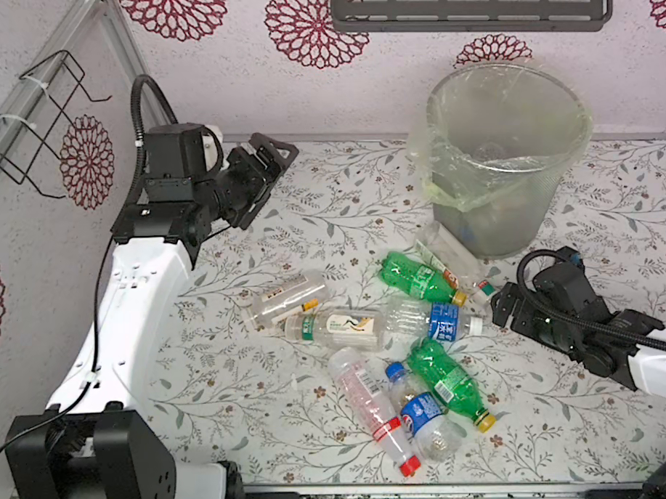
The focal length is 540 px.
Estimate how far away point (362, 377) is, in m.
0.830
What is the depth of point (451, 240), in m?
1.004
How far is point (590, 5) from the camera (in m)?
0.957
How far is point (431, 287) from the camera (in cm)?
93.2
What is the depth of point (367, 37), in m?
1.088
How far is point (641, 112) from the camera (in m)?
1.244
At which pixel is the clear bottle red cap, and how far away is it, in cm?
(363, 383), 82.7 cm
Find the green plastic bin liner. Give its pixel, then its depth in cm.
(486, 136), 99.1 cm
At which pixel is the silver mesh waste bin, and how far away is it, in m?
(502, 144), 1.014 m
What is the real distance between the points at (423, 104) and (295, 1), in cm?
34.3
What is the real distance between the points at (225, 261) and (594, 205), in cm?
74.7
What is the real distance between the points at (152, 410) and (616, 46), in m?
1.087
